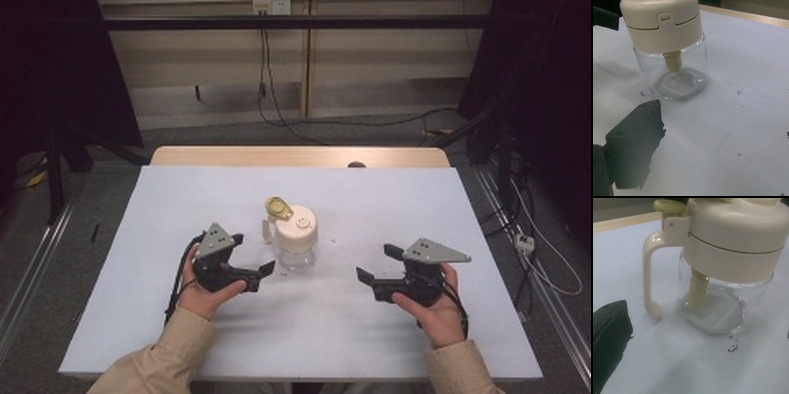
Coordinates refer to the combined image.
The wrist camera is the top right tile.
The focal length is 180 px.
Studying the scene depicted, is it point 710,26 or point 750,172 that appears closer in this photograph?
point 750,172

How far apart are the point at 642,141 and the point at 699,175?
9.7 cm

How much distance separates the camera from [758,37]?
32.8cm

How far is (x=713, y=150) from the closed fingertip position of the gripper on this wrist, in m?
0.07

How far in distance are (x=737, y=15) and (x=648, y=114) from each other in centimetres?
49.3

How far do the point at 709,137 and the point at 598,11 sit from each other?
233 millimetres

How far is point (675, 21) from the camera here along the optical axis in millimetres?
165

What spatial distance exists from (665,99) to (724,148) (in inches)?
3.99

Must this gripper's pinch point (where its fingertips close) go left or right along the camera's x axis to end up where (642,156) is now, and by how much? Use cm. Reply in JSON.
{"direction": "left", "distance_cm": 4.1}

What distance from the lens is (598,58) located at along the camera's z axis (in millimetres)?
346

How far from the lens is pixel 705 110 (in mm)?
208

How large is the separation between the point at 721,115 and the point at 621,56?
23.5 cm

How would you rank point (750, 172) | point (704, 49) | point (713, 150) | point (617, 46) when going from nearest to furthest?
1. point (750, 172)
2. point (713, 150)
3. point (704, 49)
4. point (617, 46)

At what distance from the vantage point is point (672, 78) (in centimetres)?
20.3

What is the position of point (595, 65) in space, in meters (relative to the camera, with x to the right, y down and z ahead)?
(-0.163, -0.056, 0.326)

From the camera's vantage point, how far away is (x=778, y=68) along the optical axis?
0.25 m

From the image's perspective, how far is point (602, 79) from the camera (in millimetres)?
291

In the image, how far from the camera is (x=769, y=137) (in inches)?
6.60

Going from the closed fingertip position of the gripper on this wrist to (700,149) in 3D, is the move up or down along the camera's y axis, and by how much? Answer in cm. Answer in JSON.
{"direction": "down", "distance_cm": 4.2}

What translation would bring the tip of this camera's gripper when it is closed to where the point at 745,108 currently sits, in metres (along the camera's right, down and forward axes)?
(0.042, 0.003, 0.091)

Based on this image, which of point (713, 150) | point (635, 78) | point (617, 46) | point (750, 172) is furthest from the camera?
point (617, 46)

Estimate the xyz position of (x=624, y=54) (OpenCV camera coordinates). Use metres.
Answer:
(-0.123, -0.082, 0.346)

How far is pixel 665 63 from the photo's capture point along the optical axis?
18.9 cm

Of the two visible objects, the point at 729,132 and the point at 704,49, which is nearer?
the point at 729,132

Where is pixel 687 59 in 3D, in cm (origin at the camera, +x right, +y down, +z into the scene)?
(-0.3, -4.2, 19.3)

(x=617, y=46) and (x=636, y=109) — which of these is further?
(x=617, y=46)

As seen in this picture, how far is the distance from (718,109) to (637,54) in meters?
0.11
